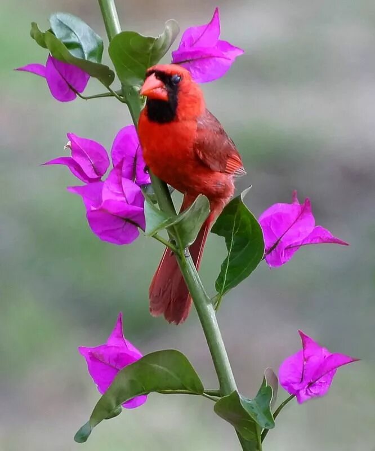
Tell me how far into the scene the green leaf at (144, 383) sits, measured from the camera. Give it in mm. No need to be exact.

703

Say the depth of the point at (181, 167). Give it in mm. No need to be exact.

849

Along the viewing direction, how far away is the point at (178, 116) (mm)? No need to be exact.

864

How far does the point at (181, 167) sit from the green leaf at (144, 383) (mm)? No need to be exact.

223

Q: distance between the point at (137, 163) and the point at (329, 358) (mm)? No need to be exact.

228

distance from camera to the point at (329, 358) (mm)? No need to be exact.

749

